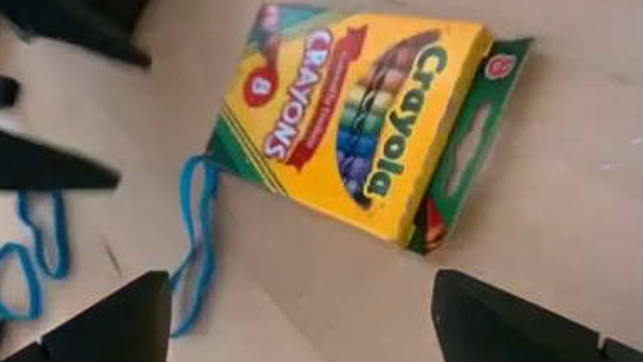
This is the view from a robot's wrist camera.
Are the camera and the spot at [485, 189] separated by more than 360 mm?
no
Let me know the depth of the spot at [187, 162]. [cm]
24.7 cm
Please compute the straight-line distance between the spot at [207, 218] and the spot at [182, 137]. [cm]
4.7 cm
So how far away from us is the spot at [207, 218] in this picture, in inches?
9.1 in
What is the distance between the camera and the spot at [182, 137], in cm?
25.6 cm
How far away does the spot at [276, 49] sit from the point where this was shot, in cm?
22.0 cm
